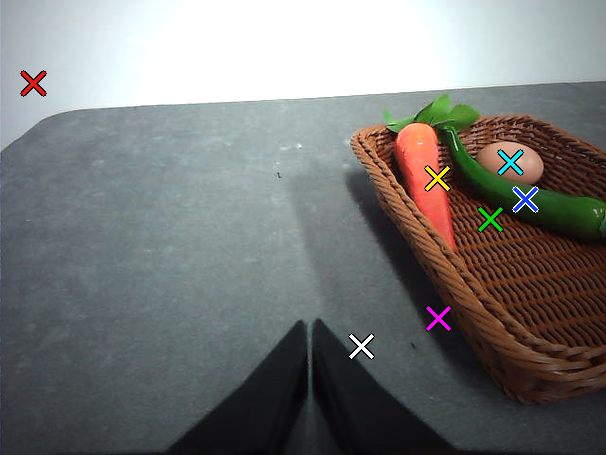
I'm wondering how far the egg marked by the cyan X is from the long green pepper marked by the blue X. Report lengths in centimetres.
~5.2 centimetres
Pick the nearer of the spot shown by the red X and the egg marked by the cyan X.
the egg marked by the cyan X
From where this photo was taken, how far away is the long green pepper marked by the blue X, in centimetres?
~35.2 centimetres
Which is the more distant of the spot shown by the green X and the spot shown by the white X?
the spot shown by the green X
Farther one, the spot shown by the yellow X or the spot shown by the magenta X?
the spot shown by the yellow X
